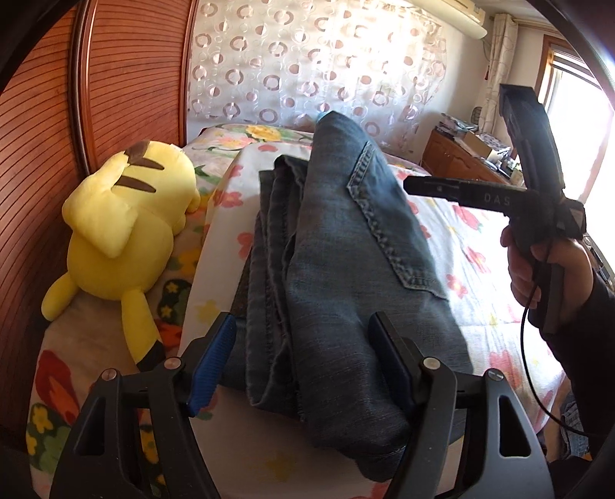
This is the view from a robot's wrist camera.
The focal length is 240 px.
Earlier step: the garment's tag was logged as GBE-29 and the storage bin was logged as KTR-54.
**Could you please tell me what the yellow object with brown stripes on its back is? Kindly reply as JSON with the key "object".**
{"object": "plush toy"}

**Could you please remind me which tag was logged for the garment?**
The garment's tag was logged as GBE-29.

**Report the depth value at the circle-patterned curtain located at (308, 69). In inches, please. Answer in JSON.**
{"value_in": 56.6}

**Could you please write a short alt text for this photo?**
A gripper camera view of a bed with a piece of clothing and a soft toy on it, while a hand holds a black device at the right.

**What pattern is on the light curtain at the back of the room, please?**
The curtain has a pattern of rings or circles.

